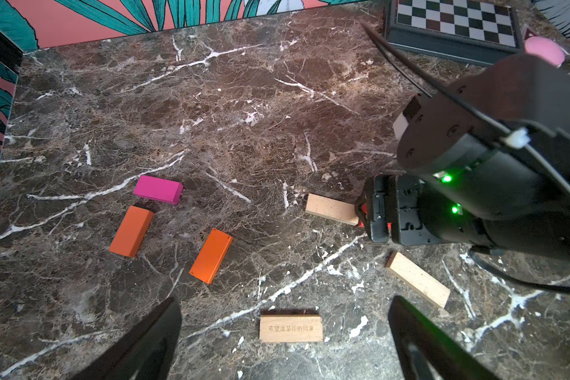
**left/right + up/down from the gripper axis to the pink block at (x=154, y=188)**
It's 0.183 m to the left and 0.054 m down.

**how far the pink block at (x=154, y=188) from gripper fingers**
The pink block at (x=154, y=188) is 0.286 m away.

